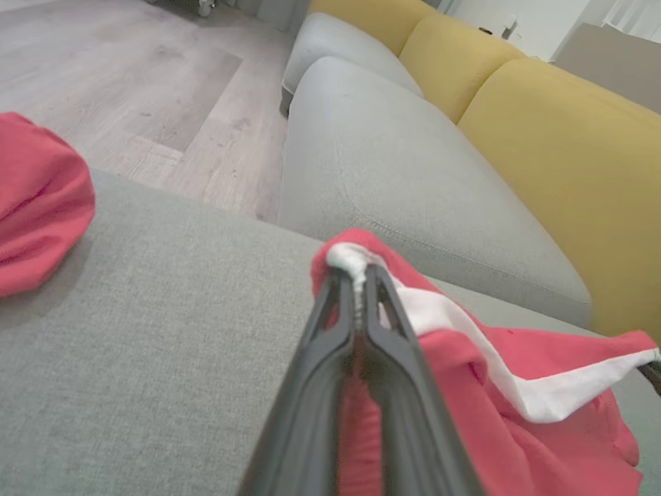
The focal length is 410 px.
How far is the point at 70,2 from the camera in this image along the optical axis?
1.681 metres

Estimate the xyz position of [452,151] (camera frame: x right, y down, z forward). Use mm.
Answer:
(301, -238, 987)

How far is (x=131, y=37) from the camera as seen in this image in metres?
1.685

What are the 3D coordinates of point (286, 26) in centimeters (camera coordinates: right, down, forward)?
(-34.6, -176.5, 324.1)

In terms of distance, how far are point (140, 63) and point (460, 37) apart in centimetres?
136.0

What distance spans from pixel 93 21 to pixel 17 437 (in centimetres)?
193.6

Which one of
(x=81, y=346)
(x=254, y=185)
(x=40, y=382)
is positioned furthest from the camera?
(x=254, y=185)

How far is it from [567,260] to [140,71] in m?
1.479

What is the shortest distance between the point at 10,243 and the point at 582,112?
1.202 m

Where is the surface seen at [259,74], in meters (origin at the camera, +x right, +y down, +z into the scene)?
(-0.354, -0.865, 2.050)

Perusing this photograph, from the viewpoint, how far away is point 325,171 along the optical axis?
714 millimetres

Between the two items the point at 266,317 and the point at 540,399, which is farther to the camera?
the point at 266,317

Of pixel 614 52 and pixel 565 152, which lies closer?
pixel 565 152

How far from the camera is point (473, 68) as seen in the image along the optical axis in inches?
63.28

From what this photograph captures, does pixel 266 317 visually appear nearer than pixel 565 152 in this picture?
Yes

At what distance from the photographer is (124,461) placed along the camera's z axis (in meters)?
0.184

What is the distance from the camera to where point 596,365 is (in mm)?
243

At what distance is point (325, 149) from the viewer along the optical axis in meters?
0.783

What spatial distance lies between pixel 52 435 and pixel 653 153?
1040mm

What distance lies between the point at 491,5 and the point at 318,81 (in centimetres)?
180.0

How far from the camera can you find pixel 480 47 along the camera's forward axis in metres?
1.647

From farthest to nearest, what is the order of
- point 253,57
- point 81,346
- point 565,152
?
point 253,57
point 565,152
point 81,346

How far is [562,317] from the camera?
71.8 centimetres
